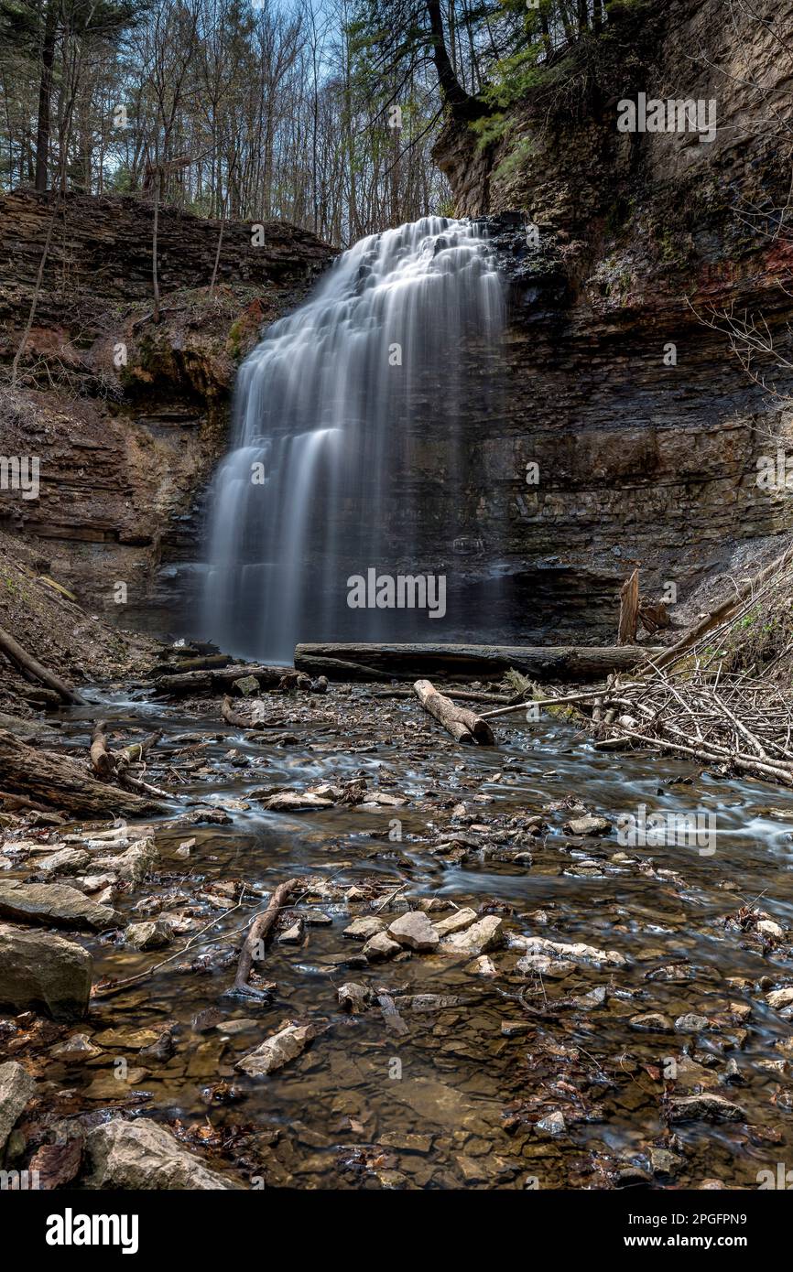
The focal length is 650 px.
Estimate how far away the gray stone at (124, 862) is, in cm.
273.4
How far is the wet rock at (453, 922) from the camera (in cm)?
242.2
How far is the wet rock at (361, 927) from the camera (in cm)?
234.8
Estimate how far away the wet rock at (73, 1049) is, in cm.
161.5
